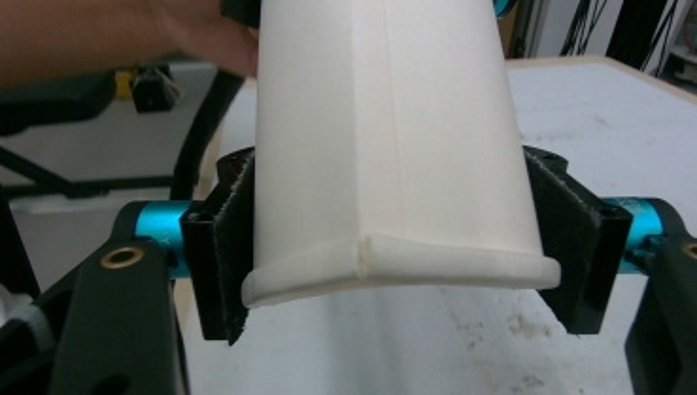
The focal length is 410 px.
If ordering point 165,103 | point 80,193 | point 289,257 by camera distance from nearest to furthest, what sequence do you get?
point 289,257 → point 80,193 → point 165,103

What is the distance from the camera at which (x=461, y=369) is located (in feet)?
0.631

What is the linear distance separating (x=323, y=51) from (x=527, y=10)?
2135mm

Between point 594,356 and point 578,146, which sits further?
point 578,146

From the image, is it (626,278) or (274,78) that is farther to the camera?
(626,278)

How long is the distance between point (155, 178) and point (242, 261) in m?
1.296

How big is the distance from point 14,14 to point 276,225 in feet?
0.905

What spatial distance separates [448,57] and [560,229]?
4.5cm

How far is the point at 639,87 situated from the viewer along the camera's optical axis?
486 mm

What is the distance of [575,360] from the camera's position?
19.5cm

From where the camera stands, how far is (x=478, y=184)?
0.076 meters

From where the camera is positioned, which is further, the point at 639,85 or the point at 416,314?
the point at 639,85

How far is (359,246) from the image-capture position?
0.068 meters

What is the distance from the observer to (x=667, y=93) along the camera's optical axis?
1.544 feet

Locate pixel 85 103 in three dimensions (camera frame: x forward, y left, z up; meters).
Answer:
(0.321, 0.205, 0.074)

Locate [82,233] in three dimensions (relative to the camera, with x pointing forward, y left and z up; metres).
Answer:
(1.105, 0.714, -0.096)

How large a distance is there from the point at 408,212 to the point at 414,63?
0.095 feet

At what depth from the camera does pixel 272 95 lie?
0.084m

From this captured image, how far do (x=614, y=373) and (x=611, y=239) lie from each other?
0.151 m

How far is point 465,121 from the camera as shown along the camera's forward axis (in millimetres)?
78

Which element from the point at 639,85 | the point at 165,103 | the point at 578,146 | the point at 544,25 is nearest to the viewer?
the point at 578,146

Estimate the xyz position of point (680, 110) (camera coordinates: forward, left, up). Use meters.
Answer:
(0.430, -0.356, 0.093)

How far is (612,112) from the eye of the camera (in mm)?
425
